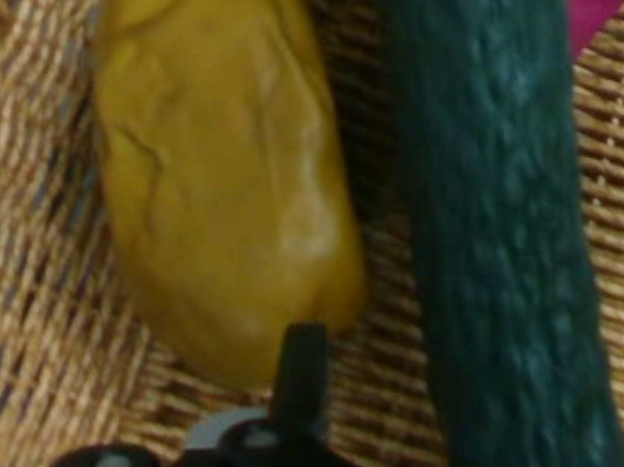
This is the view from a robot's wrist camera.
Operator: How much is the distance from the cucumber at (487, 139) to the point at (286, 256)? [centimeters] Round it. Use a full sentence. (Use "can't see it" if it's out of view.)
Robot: The estimated distance from the point at (286, 256) to the cucumber at (487, 139) is 5 cm.
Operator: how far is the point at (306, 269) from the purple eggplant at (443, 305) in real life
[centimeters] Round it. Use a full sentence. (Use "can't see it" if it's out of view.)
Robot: can't see it
